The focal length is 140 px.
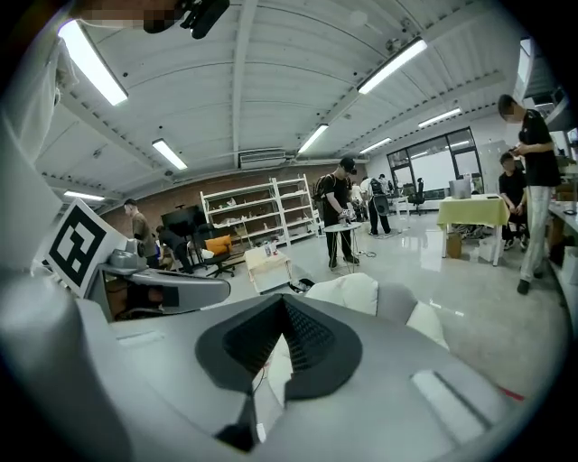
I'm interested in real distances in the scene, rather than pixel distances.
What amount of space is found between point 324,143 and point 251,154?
7.643 feet

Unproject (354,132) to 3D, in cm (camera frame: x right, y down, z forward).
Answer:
(198.5, -282.3, 326.8)

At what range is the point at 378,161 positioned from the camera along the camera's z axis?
4827 millimetres

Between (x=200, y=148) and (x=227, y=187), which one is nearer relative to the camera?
(x=200, y=148)

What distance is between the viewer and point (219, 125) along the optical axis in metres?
2.058

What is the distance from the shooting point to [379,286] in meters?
0.641

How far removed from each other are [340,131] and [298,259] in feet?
11.697

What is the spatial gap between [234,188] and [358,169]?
5.183m

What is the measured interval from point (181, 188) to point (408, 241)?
5876 mm

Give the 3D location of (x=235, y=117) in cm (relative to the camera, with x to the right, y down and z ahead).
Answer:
(-82.3, -178.5, 176.7)

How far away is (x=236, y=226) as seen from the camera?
3689 mm

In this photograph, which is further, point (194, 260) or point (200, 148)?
point (194, 260)

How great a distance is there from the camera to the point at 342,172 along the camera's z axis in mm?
1646

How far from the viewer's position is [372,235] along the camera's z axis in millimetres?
2885

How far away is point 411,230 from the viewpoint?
8.155 ft

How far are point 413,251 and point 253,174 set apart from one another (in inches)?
175.72

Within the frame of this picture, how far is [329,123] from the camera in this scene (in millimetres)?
2438

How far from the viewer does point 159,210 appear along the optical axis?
10.763ft

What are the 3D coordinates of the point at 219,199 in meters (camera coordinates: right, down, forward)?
(-1.971, -0.852, 3.774)

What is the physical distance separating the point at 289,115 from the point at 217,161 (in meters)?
2.395

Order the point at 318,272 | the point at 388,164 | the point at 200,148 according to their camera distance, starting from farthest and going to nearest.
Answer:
1. the point at 388,164
2. the point at 200,148
3. the point at 318,272

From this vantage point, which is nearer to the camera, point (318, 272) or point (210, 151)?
point (318, 272)

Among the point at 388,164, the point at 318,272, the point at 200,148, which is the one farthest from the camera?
the point at 388,164
